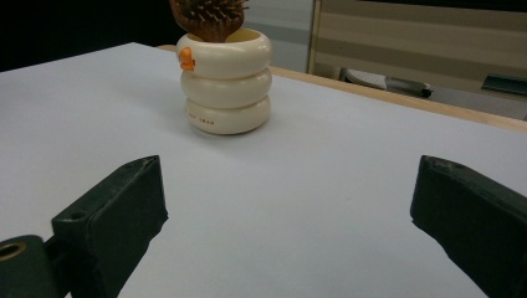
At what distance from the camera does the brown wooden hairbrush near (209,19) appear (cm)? 27.7
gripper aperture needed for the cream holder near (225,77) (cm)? 9.8
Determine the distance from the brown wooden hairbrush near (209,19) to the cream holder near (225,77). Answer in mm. 66
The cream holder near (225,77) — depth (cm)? 26.7
